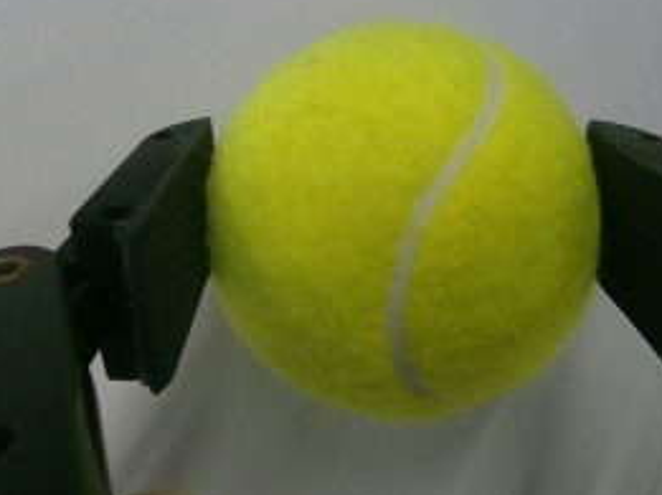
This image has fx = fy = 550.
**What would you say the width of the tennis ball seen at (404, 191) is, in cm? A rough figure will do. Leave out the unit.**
7

